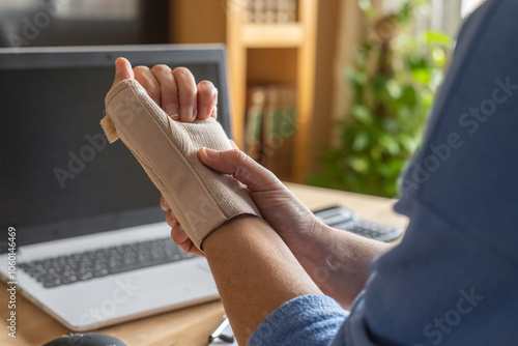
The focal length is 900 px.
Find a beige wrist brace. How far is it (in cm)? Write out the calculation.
Position in the image: (177, 161)
Opposite edges: (113, 88), (229, 219)
Span in the image = √((229 - 113)² + (219 - 88)²) = 175 px
Real span ≈ 19.1 cm
Distance from the camera = focal length · real span / span in the image = 900 · 19.1 / 175 = 98.2 cm
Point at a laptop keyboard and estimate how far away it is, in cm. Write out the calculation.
Position in the image: (104, 262)
Opposite edges: (27, 272), (195, 256)
Span in the image = √((195 - 27)² + (272 - 256)²) = 169 px
Real span ≈ 22.2 cm
Distance from the camera = focal length · real span / span in the image = 900 · 22.2 / 169 = 118.2 cm
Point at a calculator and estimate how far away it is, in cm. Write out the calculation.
Position in the image: (356, 224)
Opposite edges: (313, 211), (399, 236)
Span in the image = √((399 - 313)² + (236 - 211)²) = 90 px
Real span ≈ 14.0 cm
Distance from the camera = focal length · real span / span in the image = 900 · 14.0 / 90 = 140.0 cm
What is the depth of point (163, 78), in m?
1.089
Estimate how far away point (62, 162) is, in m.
1.226
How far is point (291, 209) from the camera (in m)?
1.047
